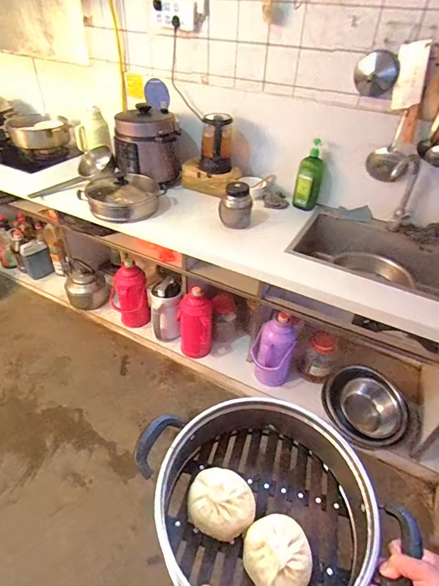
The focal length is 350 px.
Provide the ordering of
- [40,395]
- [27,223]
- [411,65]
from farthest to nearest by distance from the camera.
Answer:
1. [27,223]
2. [40,395]
3. [411,65]

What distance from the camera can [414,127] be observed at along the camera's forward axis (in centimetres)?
111.7

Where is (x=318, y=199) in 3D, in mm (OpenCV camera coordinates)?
(399, -378, 1433)

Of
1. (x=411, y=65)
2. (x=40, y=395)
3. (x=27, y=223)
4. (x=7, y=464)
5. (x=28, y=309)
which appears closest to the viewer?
(x=411, y=65)

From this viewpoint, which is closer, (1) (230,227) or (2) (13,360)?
(1) (230,227)

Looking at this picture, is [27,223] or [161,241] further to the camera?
[27,223]

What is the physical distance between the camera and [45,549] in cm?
117.0

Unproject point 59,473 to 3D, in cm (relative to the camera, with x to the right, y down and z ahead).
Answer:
(-60.6, 68.1, 133.9)

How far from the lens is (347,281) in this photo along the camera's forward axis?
1.177m

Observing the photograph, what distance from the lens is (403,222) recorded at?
1313 mm

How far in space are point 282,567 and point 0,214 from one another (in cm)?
224.5

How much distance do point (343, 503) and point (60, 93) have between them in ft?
6.537

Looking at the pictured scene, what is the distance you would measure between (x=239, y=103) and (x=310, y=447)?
1.262 metres

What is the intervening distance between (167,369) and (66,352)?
0.497 meters

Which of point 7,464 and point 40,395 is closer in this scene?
point 7,464

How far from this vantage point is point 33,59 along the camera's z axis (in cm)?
167.7

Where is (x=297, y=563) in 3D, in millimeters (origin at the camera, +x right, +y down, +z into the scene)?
(99, 344, 451)

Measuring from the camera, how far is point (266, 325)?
1437 millimetres

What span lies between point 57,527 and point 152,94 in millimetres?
1687

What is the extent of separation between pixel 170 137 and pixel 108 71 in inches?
18.13

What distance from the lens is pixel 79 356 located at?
67.48 inches

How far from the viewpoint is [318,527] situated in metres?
0.517

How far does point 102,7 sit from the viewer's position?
4.555 ft
